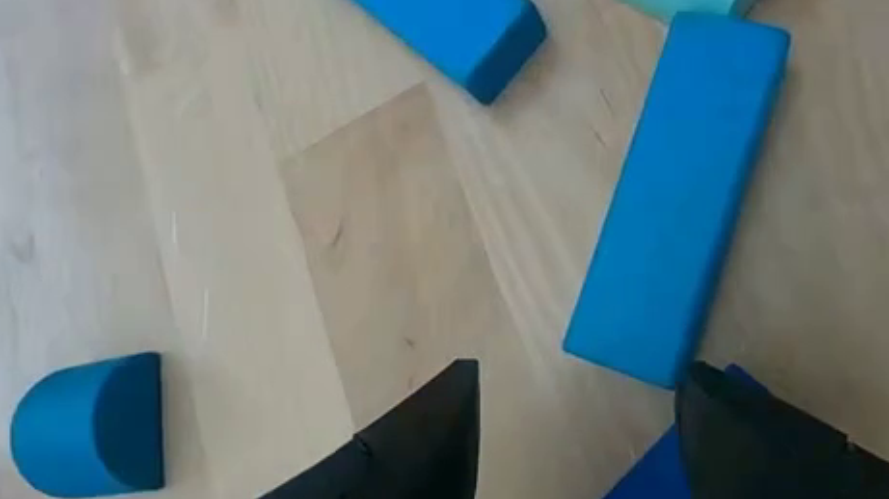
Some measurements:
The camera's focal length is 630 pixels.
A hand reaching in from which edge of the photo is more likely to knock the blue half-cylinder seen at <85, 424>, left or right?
left
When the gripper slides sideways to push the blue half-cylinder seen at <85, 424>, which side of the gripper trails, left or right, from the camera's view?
right
